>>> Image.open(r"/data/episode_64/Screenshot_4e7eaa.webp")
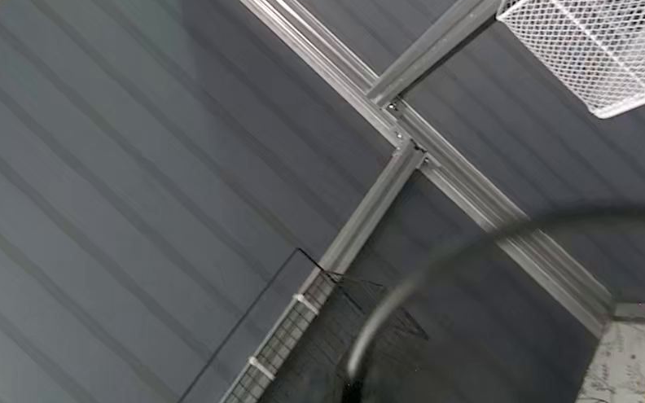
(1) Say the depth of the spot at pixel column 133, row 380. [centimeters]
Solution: Judging by eye, the spot at pixel column 133, row 380 is 71.3 cm from the camera.
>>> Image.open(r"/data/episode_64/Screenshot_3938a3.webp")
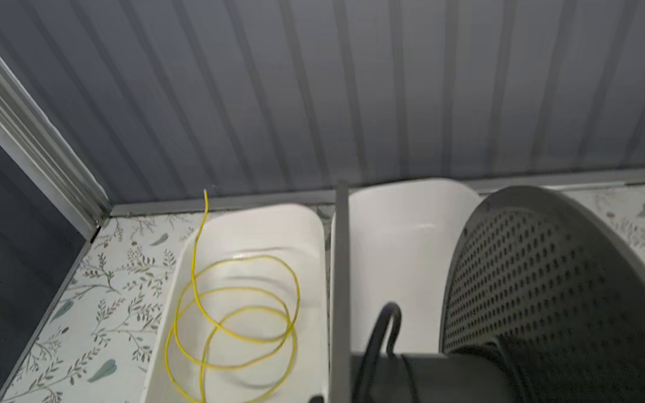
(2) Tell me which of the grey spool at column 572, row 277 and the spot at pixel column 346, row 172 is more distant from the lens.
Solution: Between the spot at pixel column 346, row 172 and the grey spool at column 572, row 277, the one that lies farther from the camera is the spot at pixel column 346, row 172.
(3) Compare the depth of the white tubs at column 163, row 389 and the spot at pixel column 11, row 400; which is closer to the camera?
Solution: Comparing the white tubs at column 163, row 389 with the spot at pixel column 11, row 400, the nearer to the camera is the white tubs at column 163, row 389.
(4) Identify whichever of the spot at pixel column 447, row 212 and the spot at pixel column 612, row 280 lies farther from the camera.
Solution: Comparing the spot at pixel column 612, row 280 and the spot at pixel column 447, row 212, the more distant object is the spot at pixel column 447, row 212.
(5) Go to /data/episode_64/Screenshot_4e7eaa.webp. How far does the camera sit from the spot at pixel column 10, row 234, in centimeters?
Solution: The spot at pixel column 10, row 234 has a depth from the camera of 69.5 cm.
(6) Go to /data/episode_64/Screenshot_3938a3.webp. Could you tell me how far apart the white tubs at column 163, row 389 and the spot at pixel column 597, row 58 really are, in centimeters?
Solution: The spot at pixel column 597, row 58 lies at a distance from the white tubs at column 163, row 389 of about 53.5 cm.
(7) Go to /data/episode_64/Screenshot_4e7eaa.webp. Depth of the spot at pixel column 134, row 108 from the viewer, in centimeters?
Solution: The range from the camera to the spot at pixel column 134, row 108 is 74.9 cm.
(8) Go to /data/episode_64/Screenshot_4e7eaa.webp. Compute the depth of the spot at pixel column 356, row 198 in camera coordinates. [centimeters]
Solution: Looking through the camera, the spot at pixel column 356, row 198 is about 81.4 cm away.
